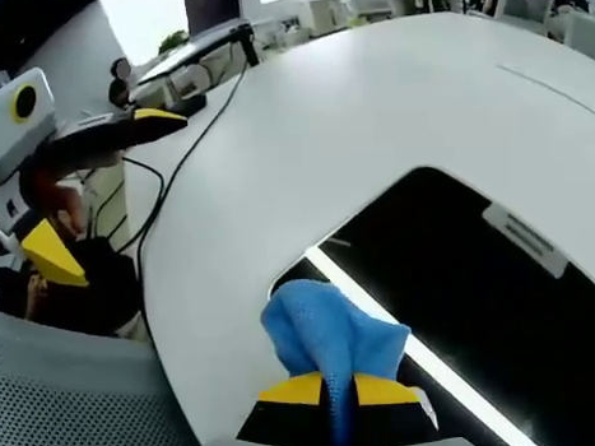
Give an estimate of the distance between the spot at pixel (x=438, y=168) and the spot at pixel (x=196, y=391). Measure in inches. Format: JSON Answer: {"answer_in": 9.3}
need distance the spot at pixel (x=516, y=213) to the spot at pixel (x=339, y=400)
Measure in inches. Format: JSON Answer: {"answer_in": 6.7}
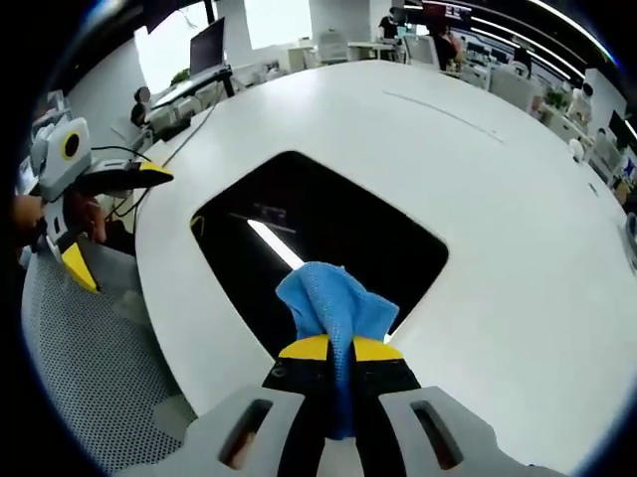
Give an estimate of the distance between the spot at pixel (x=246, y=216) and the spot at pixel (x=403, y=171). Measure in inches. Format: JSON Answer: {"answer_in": 7.0}
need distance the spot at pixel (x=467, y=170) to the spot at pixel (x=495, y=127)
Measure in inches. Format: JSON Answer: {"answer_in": 10.9}
